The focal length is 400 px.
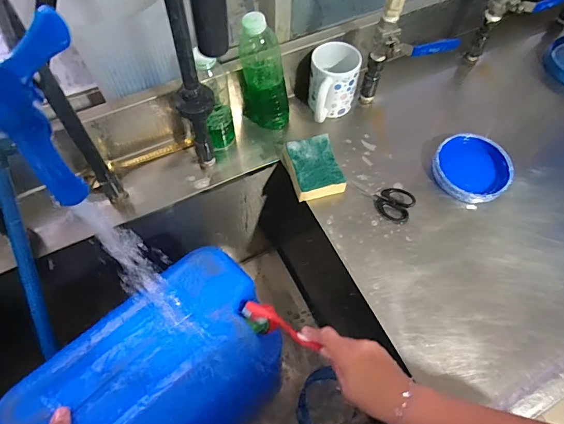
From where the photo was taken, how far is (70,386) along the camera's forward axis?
0.437m

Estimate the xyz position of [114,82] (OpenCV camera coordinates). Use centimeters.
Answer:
(-24.4, -18.8, 58.3)

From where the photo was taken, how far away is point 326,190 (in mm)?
621

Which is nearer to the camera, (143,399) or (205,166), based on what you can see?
(143,399)

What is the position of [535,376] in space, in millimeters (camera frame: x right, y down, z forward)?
(328, 212, 518)

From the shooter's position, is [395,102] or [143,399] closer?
[143,399]

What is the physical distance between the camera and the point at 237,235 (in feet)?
2.646

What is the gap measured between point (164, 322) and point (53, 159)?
28.0cm

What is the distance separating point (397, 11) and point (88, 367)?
0.609 m

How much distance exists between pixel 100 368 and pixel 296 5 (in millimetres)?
638

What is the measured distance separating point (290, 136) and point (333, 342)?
396mm

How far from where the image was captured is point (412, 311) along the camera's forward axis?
558 millimetres

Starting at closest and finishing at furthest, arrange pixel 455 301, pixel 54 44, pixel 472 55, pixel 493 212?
1. pixel 54 44
2. pixel 455 301
3. pixel 493 212
4. pixel 472 55

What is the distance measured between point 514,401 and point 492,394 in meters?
0.026

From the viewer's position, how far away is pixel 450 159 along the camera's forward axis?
64.9cm

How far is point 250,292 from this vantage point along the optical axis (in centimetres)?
52.3

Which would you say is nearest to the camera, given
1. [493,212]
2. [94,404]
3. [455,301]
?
[94,404]

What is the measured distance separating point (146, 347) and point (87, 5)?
0.481 meters

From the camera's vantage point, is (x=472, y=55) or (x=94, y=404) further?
(x=472, y=55)

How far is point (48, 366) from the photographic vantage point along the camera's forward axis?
451 millimetres

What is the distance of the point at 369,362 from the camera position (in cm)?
44.7

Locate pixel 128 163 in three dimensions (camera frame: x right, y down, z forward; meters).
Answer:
(-0.246, -0.078, 0.640)

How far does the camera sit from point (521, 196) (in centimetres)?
66.2
